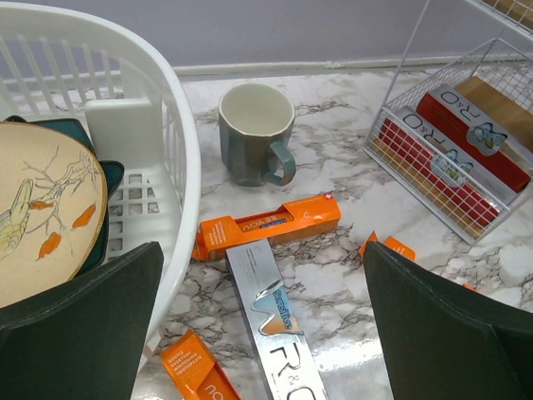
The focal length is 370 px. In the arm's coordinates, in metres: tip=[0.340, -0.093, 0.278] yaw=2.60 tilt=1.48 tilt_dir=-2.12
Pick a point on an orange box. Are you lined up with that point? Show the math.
Orange box: at (193, 369)
Spot straight below the gripper: (237, 372)
Offset right in the image ≈ -0.040 m
Offset up in the image ≈ -0.003 m
Image right, in the arm's axes = (cos(yaw), sin(yaw)) = (cos(2.60), sin(2.60)) = (-0.857, 0.516)
Image up, in the arm's axes = (-sin(yaw), cos(yaw)) = (-0.516, -0.857)
Move = offset right * image right + offset up * image up = -0.040 * (-0.857, 0.516) + (-0.003) * (-0.516, -0.857) = (0.036, -0.018) m
Target = tip + move = (0.340, -0.093) + (0.036, -0.018) = (0.376, -0.111) m
Distance to move = sqrt(0.036^2 + (-0.018)^2) = 0.040 m
Lined up (within 0.02 m)? 0.040 >= 0.02, so no
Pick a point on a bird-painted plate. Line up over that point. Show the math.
Bird-painted plate: at (38, 185)
Spot straight below the gripper: (237, 372)
Offset right in the image ≈ -0.207 m
Offset up in the image ≈ 0.152 m
Image right, in the arm's axes = (cos(yaw), sin(yaw)) = (cos(2.60), sin(2.60)) = (-0.857, 0.516)
Image up, in the arm's axes = (-sin(yaw), cos(yaw)) = (-0.516, -0.857)
Move = offset right * image right + offset up * image up = -0.207 * (-0.857, 0.516) + 0.152 * (-0.516, -0.857) = (0.099, -0.237) m
Target = tip + move = (0.340, -0.093) + (0.099, -0.237) = (0.439, -0.330) m
Distance to move = sqrt(0.099^2 + (-0.237)^2) = 0.257 m
Lined up to begin with (within 0.02 m)? 0.257 >= 0.02, so no
